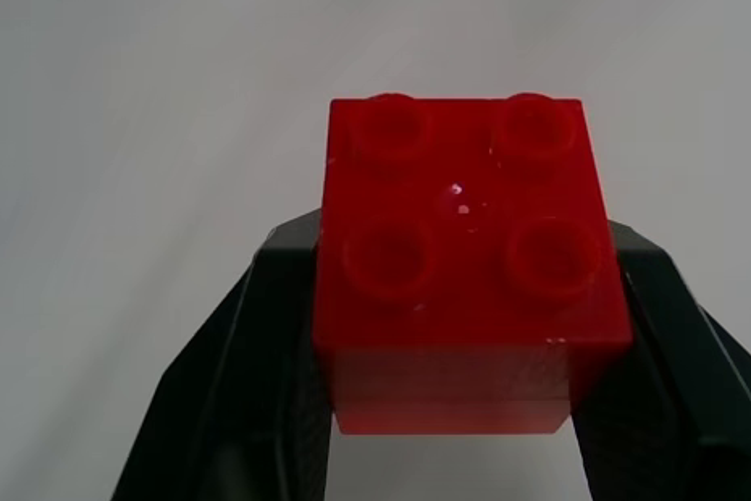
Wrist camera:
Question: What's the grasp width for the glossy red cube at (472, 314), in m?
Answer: roughly 0.032 m

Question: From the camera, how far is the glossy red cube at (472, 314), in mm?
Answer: roughly 64 mm

